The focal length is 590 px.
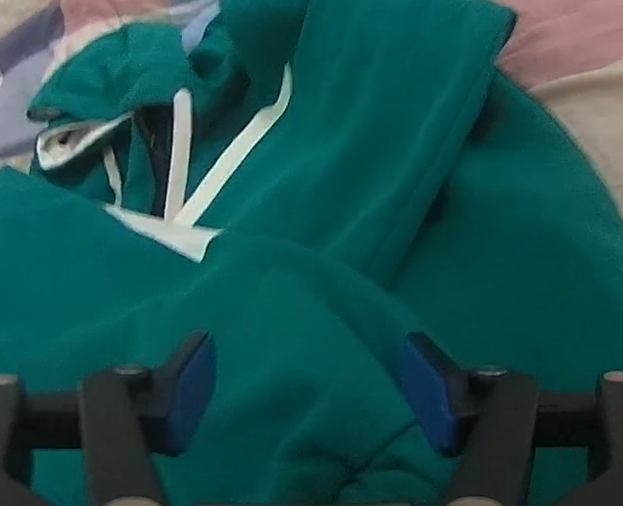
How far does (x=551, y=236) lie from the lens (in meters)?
0.230

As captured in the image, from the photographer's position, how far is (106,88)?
0.574 meters

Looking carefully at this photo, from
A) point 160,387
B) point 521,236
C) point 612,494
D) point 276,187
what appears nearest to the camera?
point 612,494

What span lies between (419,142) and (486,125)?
0.038 meters

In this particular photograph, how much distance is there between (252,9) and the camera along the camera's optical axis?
40.5 cm

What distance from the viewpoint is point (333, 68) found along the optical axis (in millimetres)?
367

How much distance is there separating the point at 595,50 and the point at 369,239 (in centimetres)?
18.9

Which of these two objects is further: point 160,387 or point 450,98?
point 450,98

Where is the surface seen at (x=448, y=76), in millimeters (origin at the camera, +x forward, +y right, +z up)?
(299, 74, 94)

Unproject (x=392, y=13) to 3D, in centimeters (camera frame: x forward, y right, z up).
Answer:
(33.3, 4.9, 14.5)

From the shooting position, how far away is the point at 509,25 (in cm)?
30.2

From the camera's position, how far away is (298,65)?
415 millimetres

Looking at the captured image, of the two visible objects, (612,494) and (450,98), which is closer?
(612,494)

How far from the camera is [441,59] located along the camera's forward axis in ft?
0.999

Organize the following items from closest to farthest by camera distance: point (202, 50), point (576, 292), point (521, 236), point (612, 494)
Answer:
point (612, 494), point (576, 292), point (521, 236), point (202, 50)

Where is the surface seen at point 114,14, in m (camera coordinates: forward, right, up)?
(0.742, -0.277, 0.330)

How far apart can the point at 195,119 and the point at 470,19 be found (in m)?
0.233

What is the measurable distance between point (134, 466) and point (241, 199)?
32.0 centimetres

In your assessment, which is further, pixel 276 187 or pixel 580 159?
pixel 276 187

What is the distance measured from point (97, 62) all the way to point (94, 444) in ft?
2.034

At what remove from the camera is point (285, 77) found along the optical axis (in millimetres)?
437

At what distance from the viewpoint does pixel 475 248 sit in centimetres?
26.2

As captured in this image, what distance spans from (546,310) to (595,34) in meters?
0.210
